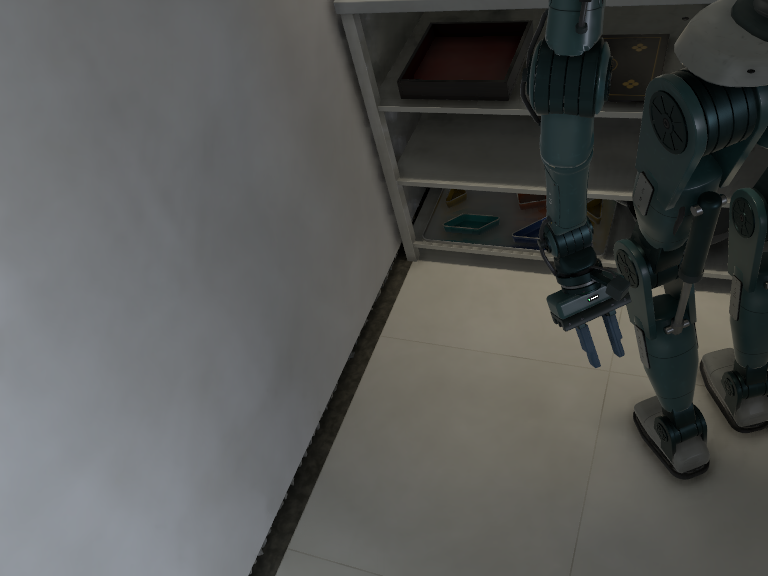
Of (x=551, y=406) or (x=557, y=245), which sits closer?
(x=557, y=245)

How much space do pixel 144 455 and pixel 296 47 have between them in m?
0.82

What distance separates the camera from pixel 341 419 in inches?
71.13

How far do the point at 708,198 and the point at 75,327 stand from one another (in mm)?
897

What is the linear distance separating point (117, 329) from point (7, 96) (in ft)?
1.20

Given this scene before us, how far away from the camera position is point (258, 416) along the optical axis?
1.49 metres

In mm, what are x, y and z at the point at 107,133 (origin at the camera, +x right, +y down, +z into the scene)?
(-386, -216, 1027)

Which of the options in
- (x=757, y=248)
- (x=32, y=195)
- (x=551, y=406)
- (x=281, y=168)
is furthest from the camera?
(x=551, y=406)

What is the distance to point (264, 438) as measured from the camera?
152.4cm

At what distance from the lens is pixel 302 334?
5.326 ft

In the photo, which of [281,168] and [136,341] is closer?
[136,341]

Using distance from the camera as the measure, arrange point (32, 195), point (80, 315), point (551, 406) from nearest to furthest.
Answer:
point (32, 195), point (80, 315), point (551, 406)

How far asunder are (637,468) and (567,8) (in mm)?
1094

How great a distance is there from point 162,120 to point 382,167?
0.83 meters

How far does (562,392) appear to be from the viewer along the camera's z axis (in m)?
1.73

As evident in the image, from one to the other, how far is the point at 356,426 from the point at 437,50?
947 millimetres

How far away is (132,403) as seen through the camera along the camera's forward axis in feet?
3.74

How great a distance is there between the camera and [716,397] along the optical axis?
160.7 cm

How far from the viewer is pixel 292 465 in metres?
1.65

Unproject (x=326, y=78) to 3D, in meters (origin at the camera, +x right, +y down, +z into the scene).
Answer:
(-0.124, -0.452, 1.588)

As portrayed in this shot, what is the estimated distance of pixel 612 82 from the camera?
1586mm

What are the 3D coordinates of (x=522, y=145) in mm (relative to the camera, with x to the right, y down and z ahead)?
(357, -367, 1894)
